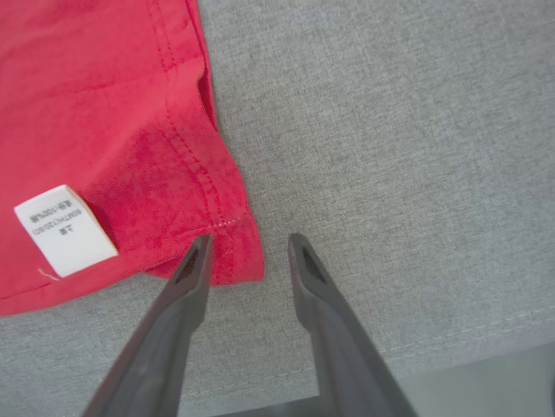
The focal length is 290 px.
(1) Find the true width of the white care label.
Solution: 1.0 in.
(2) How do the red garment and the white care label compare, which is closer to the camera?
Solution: The white care label.
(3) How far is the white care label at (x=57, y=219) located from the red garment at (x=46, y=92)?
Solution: 2.5 in.
